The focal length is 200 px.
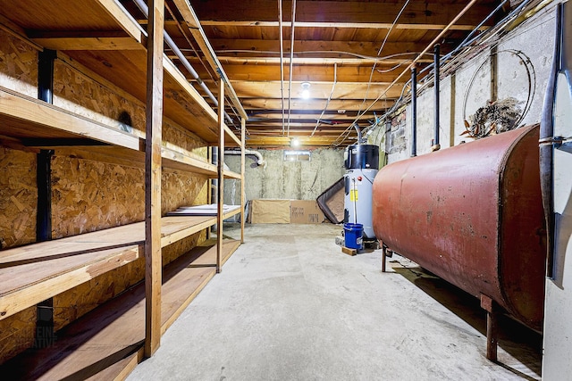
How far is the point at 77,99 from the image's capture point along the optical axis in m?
1.24

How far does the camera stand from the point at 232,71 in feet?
7.86

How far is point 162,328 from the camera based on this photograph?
3.76ft

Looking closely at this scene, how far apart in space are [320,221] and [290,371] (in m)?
4.63

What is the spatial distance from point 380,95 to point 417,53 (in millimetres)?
656

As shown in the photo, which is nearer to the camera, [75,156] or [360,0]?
[75,156]

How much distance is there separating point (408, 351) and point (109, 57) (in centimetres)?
233

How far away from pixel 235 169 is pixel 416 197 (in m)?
5.08

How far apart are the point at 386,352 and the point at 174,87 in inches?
84.2

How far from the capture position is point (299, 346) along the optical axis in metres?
1.07

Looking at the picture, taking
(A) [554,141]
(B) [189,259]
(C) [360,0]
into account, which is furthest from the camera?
(B) [189,259]

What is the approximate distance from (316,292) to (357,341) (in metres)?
0.56

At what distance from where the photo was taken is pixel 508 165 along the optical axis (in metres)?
0.88

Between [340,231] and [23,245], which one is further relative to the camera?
[340,231]

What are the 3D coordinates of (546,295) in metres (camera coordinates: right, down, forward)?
(0.99, 0.40, 0.77)

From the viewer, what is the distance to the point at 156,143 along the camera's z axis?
1.01m

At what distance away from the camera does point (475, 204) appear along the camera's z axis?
992 millimetres

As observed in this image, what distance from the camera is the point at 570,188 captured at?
2.32ft

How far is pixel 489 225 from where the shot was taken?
0.93m

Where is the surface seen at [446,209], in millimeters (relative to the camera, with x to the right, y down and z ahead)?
(923, 108, 1164)

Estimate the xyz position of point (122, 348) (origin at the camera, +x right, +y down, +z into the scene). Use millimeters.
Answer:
(-808, 784, 1003)

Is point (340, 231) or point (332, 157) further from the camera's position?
point (332, 157)

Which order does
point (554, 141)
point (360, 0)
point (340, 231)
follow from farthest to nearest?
point (340, 231)
point (360, 0)
point (554, 141)
